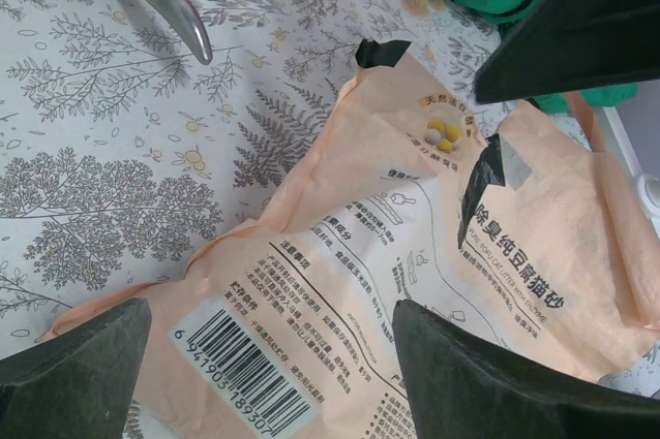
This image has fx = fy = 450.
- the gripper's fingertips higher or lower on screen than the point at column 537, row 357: higher
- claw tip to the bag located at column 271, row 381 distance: 6.7 cm
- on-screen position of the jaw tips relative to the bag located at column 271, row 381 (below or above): above
